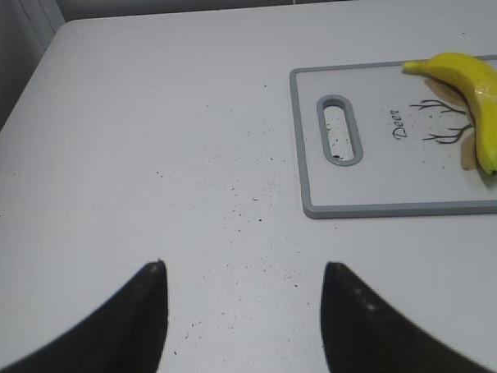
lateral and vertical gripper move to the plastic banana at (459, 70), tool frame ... Right 24.1 centimetres, up 3.4 centimetres.
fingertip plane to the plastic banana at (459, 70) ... 36.5 centimetres.
